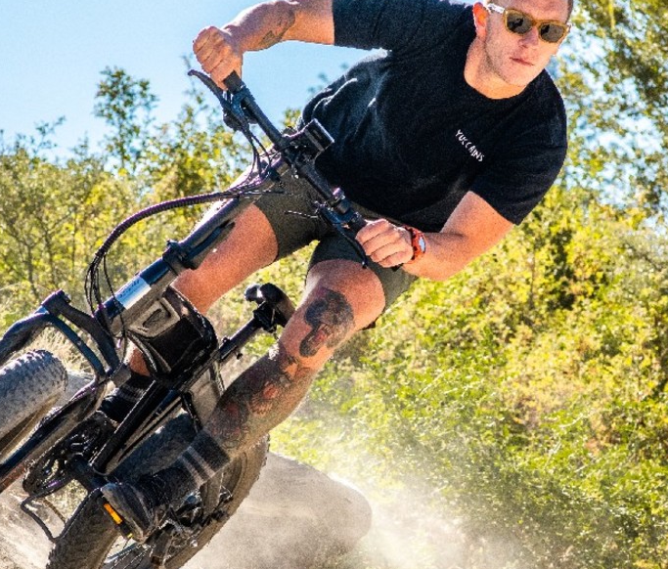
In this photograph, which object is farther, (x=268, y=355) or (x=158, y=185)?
(x=158, y=185)

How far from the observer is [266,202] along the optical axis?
14.5 ft

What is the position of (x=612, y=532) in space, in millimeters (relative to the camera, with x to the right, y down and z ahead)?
(1916, 1705, 8375)

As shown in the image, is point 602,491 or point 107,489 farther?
point 602,491

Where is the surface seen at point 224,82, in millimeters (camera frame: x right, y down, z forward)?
(-351, -645, 3912)

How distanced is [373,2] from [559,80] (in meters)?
16.1

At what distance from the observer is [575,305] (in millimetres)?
14552

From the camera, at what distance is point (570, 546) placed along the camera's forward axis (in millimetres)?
8301

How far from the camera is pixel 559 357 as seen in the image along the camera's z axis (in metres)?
12.1

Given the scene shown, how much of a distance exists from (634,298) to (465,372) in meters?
6.64

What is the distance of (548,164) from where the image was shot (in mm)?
4325

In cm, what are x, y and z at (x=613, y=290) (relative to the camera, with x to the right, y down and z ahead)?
(333, 8, 1464)

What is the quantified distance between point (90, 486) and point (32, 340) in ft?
1.72

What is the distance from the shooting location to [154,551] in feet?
14.2

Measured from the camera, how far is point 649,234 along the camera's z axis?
15274 mm

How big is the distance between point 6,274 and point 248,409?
912 cm

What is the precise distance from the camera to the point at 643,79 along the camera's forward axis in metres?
19.1

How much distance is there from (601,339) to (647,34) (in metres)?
7.47

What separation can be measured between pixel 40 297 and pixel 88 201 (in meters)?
1.14

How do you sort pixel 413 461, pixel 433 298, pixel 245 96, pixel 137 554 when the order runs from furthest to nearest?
pixel 433 298, pixel 413 461, pixel 137 554, pixel 245 96

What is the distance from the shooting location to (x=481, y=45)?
14.3 ft

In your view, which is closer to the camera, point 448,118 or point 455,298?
point 448,118

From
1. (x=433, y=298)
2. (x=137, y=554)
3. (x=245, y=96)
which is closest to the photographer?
(x=245, y=96)
